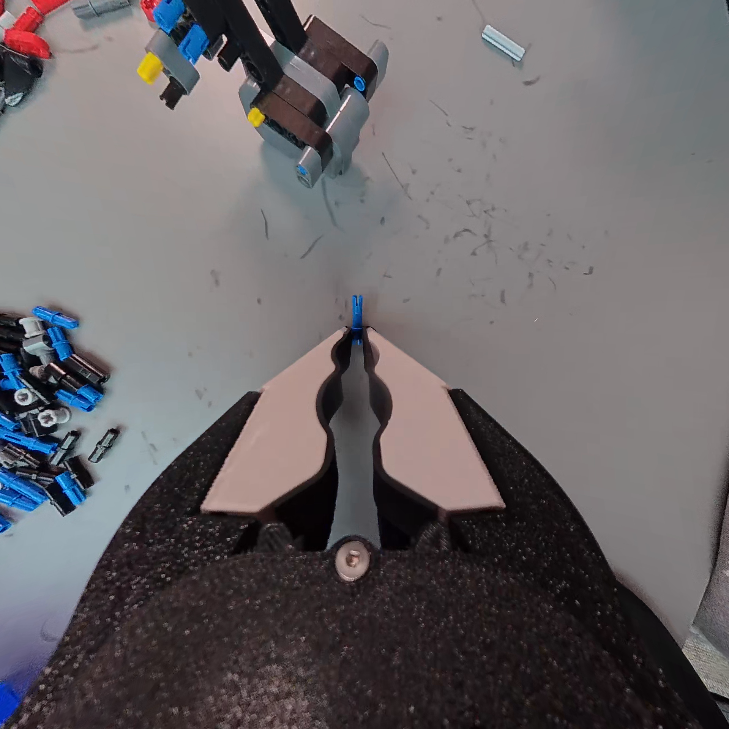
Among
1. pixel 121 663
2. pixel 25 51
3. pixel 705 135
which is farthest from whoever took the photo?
pixel 705 135

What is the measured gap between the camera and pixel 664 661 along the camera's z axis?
153mm

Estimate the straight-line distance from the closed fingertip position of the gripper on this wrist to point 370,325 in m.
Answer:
0.007

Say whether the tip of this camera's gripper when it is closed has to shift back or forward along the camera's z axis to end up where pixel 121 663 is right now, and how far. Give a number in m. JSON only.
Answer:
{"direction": "back", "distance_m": 0.112}

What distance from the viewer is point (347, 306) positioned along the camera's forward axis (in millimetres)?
154

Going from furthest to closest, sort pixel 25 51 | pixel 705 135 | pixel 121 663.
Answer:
pixel 705 135, pixel 25 51, pixel 121 663

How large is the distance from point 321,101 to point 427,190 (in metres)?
0.07

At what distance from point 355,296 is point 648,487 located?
193mm

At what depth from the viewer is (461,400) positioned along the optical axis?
0.304 feet

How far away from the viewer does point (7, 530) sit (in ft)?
0.46

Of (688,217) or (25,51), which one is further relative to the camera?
(688,217)

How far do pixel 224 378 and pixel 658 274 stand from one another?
239mm

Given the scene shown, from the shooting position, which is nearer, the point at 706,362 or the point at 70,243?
the point at 70,243

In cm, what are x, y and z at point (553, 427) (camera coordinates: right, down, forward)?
(10.2, 3.4, 16.6)

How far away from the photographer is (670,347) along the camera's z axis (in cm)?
17.1

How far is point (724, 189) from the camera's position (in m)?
0.17

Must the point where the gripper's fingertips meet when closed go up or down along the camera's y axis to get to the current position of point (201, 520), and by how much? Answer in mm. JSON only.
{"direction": "down", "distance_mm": 46}

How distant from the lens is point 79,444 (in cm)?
14.3

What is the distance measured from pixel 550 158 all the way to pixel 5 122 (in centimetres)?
26.1

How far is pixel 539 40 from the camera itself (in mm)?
160

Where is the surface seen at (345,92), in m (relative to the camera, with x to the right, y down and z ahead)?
(-0.007, -0.105, 0.118)

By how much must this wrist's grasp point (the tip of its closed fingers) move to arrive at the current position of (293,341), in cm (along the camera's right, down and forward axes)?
(-3.5, 0.3, -0.1)

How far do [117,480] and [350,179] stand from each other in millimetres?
185

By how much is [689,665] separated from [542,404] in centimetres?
15.3

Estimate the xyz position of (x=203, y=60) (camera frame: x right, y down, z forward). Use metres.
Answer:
(-0.076, -0.144, 0.145)

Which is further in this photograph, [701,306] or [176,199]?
[701,306]

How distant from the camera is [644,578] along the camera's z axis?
0.562ft
